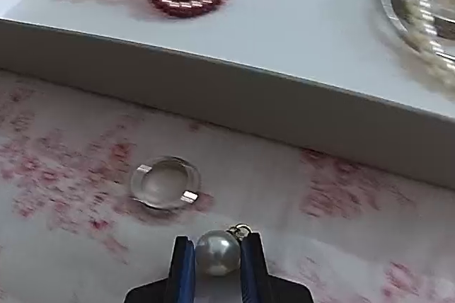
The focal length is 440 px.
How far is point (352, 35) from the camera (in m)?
0.192
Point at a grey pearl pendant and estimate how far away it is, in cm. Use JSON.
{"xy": [216, 250], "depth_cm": 11.9}
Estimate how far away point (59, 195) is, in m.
0.147
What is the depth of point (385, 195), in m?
0.139
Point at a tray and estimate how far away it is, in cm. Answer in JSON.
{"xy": [303, 61], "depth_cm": 18.2}
